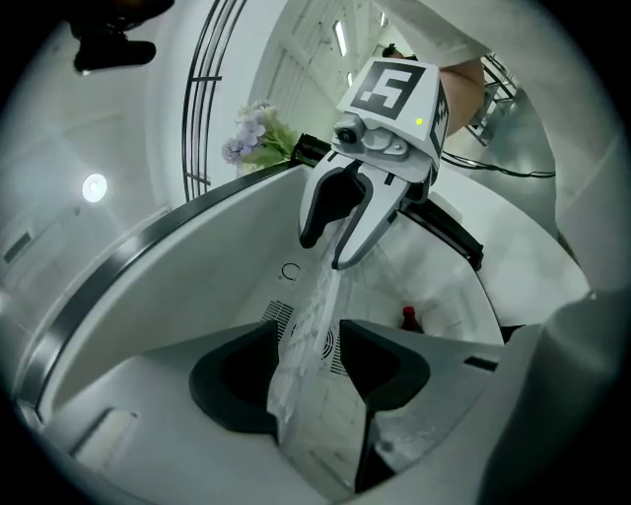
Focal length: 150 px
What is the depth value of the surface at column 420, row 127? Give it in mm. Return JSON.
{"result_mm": 76}

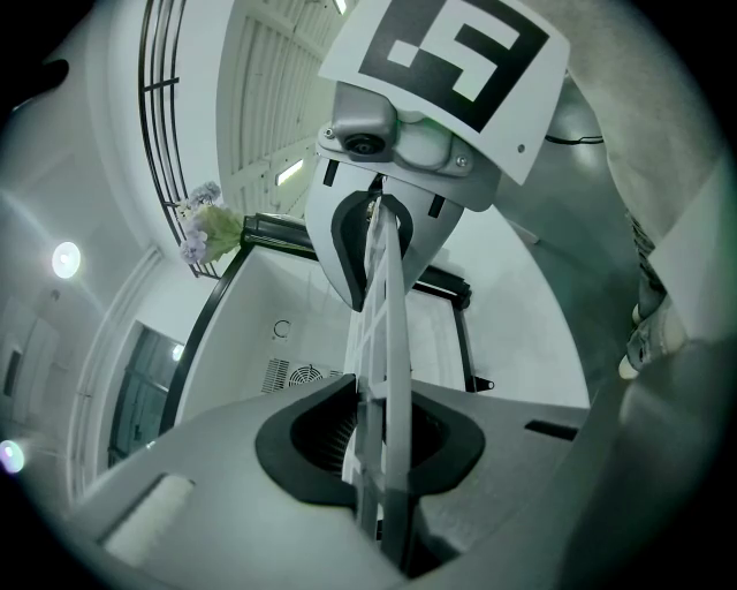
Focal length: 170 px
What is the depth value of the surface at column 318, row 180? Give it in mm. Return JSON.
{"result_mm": 93}

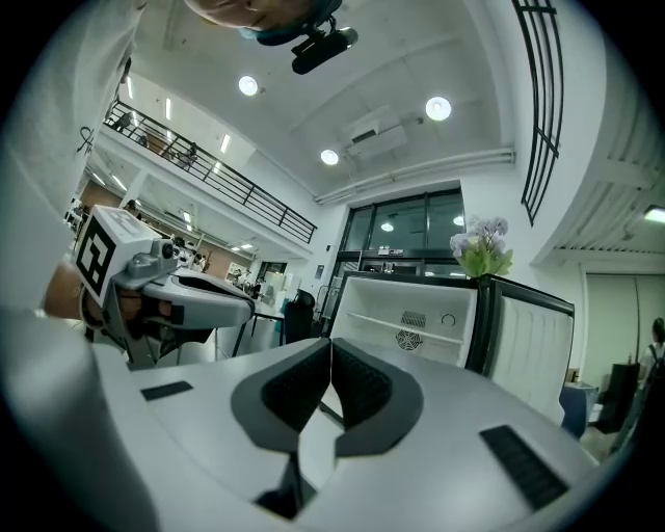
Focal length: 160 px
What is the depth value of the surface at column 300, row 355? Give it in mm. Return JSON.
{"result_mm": 81}

